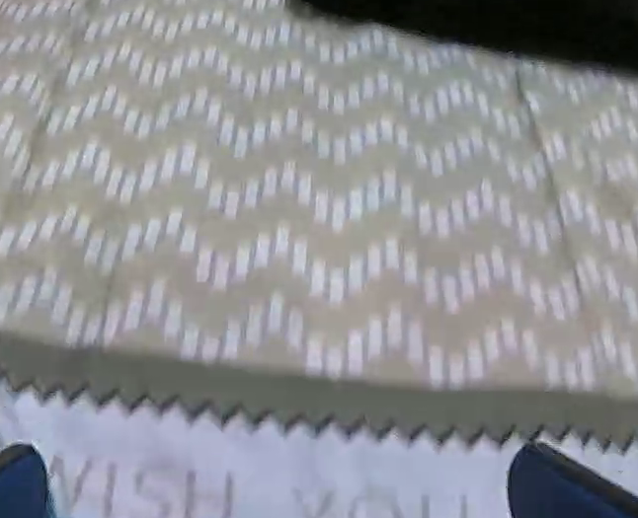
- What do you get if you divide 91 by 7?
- Thirteen
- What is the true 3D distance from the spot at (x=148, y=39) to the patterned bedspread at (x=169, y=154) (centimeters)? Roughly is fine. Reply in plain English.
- Going straight from the spot at (x=148, y=39) to the patterned bedspread at (x=169, y=154) covers 8 centimetres.
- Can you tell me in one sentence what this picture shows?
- A slightly blurry close view of beige fabric with a white zigzag pattern, above a white surface with handwritten capital letters, with dark blue gripper tips at the bottom corners.
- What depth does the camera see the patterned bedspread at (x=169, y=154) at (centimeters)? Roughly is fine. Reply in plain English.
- From the lens, the patterned bedspread at (x=169, y=154) is about 27 centimetres away.
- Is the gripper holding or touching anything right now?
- The gripper doesn't appear to be holding anything, as its two tips are spread apart.
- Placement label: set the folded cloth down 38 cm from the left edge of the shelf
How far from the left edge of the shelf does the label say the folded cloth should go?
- The label says it should go 38 cm from the left edge of the shelf.
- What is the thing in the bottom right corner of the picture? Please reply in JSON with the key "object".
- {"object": "dark blue gripper fingertip"}
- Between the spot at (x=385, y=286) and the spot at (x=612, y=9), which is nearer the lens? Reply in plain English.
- Of the spot at (x=612, y=9) and the spot at (x=385, y=286), the shallower in depth is the spot at (x=385, y=286).
